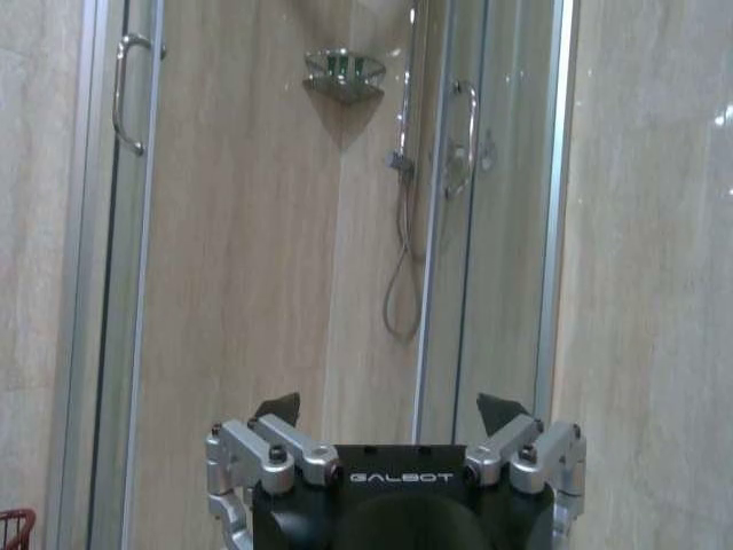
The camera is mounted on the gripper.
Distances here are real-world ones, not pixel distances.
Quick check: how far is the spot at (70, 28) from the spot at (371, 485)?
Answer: 47.4 in
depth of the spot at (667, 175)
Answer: 30.2 in
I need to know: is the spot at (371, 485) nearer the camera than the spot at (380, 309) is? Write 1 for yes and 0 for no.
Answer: 1
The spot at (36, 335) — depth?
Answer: 35.4 in
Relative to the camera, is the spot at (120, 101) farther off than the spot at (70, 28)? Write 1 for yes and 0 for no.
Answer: 0
